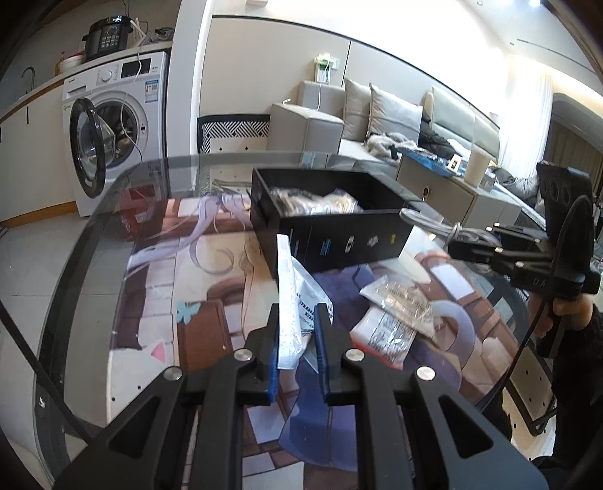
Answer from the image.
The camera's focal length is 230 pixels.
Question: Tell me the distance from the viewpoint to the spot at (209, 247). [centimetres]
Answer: The camera is 25.5 centimetres from the spot at (209, 247).

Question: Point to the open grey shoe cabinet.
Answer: No open grey shoe cabinet in view, so I can't say.

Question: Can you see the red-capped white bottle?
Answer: nope

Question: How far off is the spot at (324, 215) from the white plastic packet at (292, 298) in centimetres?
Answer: The distance is about 11.4 centimetres.

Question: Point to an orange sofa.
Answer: This image doesn't seem to have an orange sofa in it.

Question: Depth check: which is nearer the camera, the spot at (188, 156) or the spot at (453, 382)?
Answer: The spot at (453, 382) sits closer.

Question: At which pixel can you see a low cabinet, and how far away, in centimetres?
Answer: (452, 189), 69.9 centimetres

